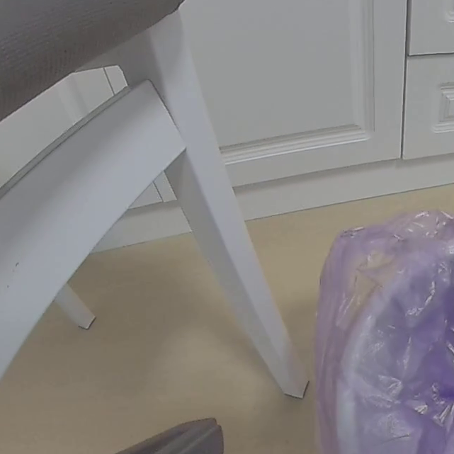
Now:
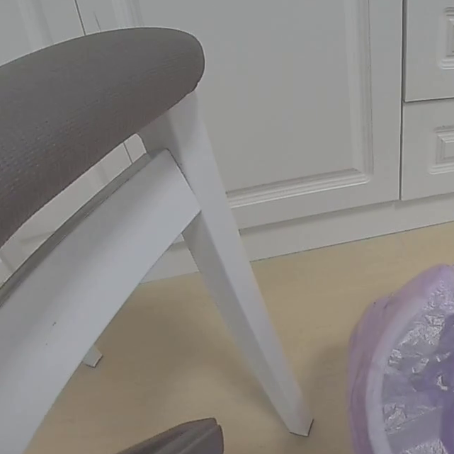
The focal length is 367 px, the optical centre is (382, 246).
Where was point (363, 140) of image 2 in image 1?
[364, 95]
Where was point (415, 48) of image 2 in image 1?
out of view
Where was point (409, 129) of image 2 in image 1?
[413, 85]
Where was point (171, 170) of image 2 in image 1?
[152, 102]
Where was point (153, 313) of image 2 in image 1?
[147, 273]
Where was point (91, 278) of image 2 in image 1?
[59, 213]
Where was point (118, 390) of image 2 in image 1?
[111, 352]
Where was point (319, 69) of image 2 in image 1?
[320, 19]
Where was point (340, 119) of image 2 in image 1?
[340, 72]
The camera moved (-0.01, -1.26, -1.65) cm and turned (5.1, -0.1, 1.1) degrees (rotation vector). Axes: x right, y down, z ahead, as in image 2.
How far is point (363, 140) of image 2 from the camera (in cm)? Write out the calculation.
In image 1: (364, 95)
Lens distortion: too large to triangulate
Depth ≈ 54.5 cm
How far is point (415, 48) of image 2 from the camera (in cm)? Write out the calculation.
In image 1: out of view, so can't triangulate
Depth ≈ 46.5 cm
